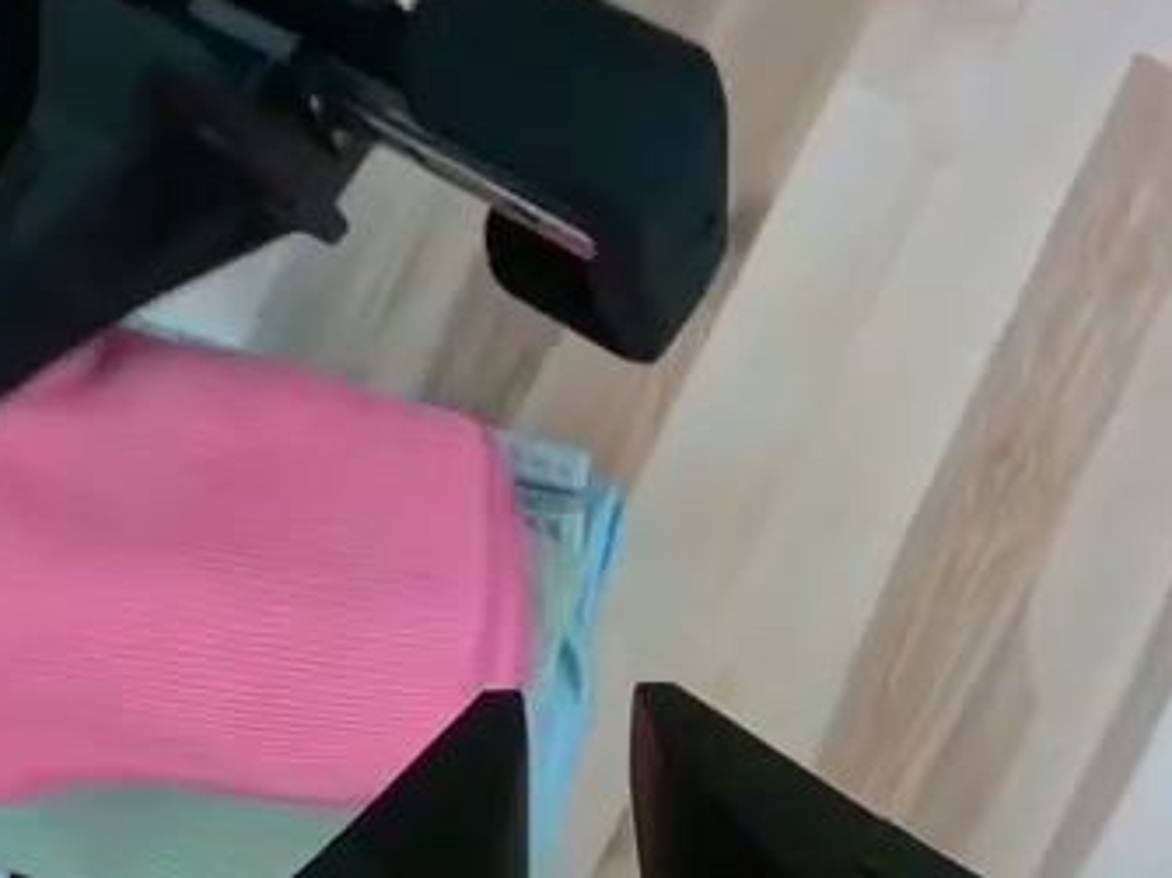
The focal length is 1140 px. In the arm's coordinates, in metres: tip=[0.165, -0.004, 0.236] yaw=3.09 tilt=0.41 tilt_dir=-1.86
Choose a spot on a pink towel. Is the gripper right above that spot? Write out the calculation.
Pink towel: pixel (110, 582)
Going straight down, the gripper lands at: (425, 639)
Gap right in the picture ≈ -0.062 m
Gap up in the picture ≈ 0.017 m
Picture right, in the arm's axes = (cos(yaw), sin(yaw)) = (cos(3.09), sin(3.09)) = (-0.999, 0.052)
Picture up, in the arm's axes = (-sin(yaw), cos(yaw)) = (-0.052, -0.999)
Move = gap right × picture right + gap up × picture up = -0.062 × (-0.999, 0.052) + 0.017 × (-0.052, -0.999) = (0.061, -0.020) m
New position = tip + move = (0.165, -0.004) + (0.061, -0.020) = (0.226, -0.024) m
Distance to move = √(0.061² + (-0.020)²) = 0.064 m
Lined up (within 0.02 m)? 0.064 ≥ 0.02, so no
